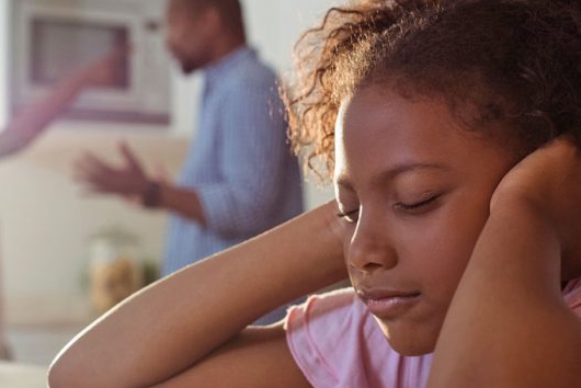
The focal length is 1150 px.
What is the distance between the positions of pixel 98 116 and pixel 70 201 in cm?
42

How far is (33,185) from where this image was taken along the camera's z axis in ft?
13.5

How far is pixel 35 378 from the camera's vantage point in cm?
138

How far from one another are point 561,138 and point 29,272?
3.58m

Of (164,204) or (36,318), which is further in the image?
(36,318)

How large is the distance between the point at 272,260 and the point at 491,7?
0.94 feet

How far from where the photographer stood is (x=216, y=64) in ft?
7.59

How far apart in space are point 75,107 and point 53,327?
74 cm

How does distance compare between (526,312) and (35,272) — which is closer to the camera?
(526,312)

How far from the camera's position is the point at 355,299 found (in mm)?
983

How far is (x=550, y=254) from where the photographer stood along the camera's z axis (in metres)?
0.68

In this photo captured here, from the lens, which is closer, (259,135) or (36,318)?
(259,135)

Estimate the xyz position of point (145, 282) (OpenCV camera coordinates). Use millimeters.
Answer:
(-528, 321, 4177)

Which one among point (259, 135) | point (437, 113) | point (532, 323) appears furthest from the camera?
point (259, 135)

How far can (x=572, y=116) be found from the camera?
739 mm

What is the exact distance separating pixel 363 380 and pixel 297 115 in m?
0.27

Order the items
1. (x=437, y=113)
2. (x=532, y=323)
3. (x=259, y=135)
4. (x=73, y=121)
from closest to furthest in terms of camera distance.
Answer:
(x=532, y=323) → (x=437, y=113) → (x=259, y=135) → (x=73, y=121)

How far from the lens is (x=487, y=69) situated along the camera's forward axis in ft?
2.49

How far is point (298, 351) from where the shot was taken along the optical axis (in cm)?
97

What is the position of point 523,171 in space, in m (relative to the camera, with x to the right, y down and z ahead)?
(0.14, -0.01, 0.71)

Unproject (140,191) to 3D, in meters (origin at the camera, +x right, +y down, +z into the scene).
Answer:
(-0.29, -0.01, 2.19)

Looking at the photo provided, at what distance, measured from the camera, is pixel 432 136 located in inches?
28.6

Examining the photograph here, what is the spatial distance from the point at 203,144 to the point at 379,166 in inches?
60.8
